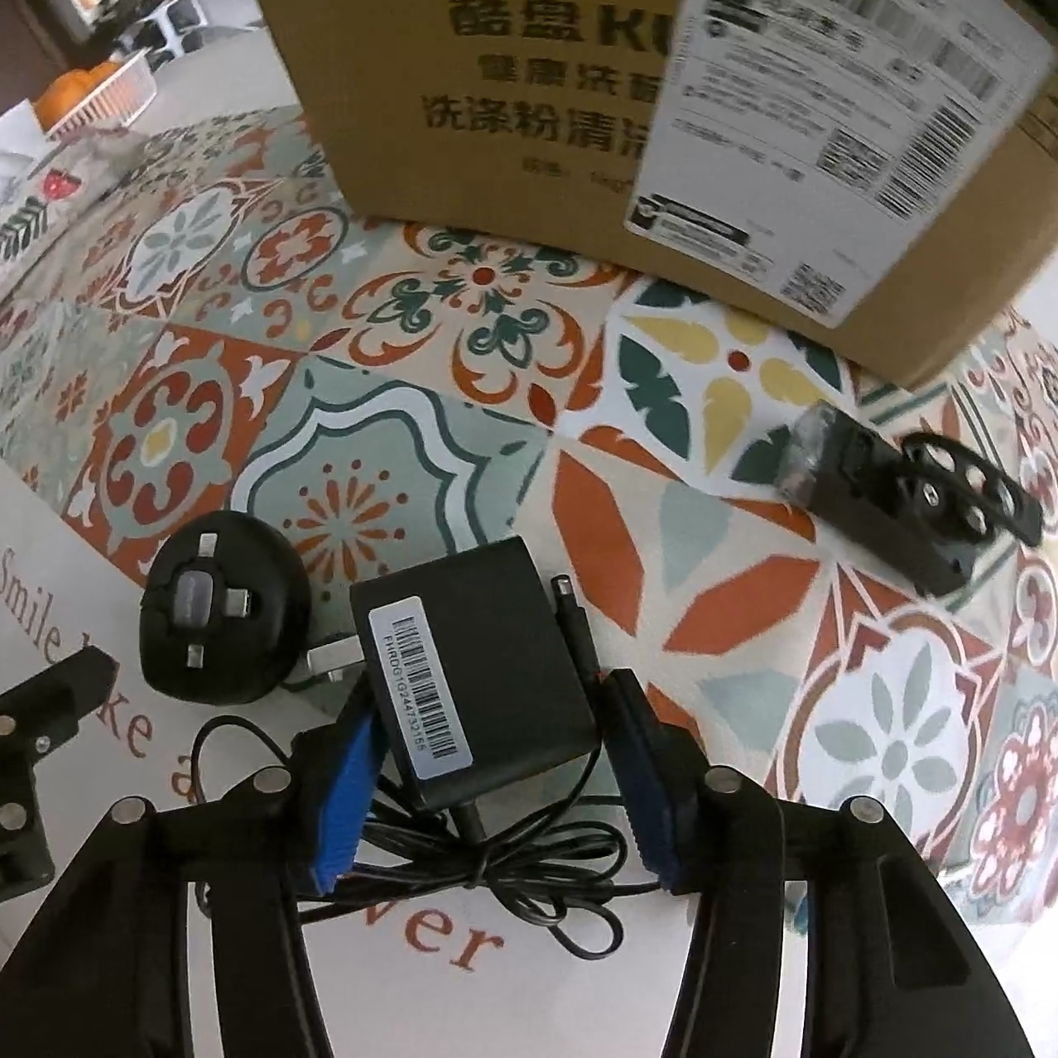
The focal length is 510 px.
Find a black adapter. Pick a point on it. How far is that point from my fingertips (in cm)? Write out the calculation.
Where the fingertips would meet: at (499, 692), depth ≈ 12.9 cm
Black adapter: at (477, 682), depth ≈ 10.0 cm
Ahead = object depth - fingertip depth = 10.0 - 12.9 = -2.9 cm
Right of the fingertips ≈ -0.5 cm
Down from the fingertips ≈ -1.0 cm
Straight-line distance = √(ahead² + right² + down²) = √((-2.9)² + (-0.5)² + (-1.0)²) = 3.1 cm
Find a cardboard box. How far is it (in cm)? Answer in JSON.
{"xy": [394, 129], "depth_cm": 12.2}
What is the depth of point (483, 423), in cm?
14.9
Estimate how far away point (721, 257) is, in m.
0.127
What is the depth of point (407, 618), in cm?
10.5
